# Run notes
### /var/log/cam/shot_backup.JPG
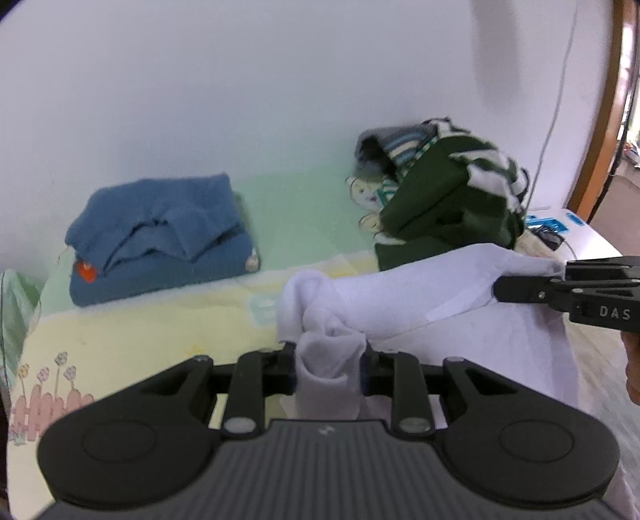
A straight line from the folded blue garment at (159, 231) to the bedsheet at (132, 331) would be 10.7 centimetres long.
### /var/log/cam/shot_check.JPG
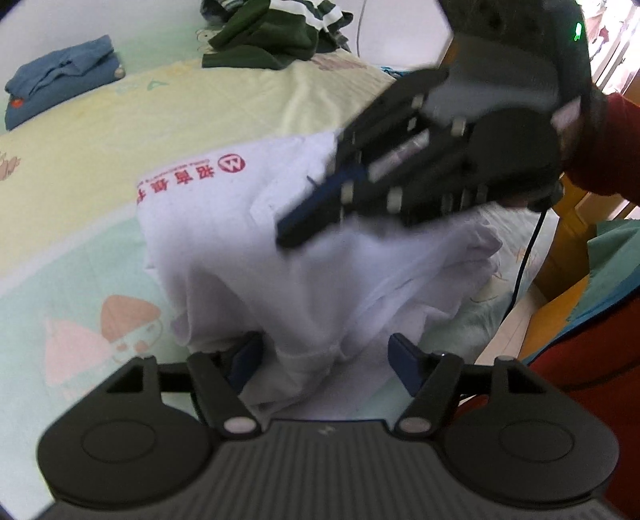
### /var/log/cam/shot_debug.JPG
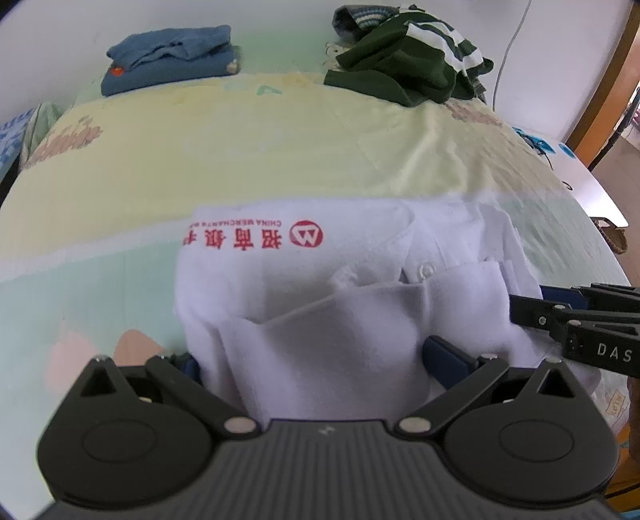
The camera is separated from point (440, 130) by 35.1 centimetres.
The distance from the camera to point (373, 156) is 28.2 centimetres.
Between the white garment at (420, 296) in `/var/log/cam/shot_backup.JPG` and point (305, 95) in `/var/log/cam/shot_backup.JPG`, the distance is 40.3 centimetres.
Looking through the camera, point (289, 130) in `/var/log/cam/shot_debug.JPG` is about 29.1 centimetres away.
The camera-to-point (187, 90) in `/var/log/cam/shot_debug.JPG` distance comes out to 32.9 centimetres.
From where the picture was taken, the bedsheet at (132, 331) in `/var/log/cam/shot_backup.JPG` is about 23.9 centimetres away.
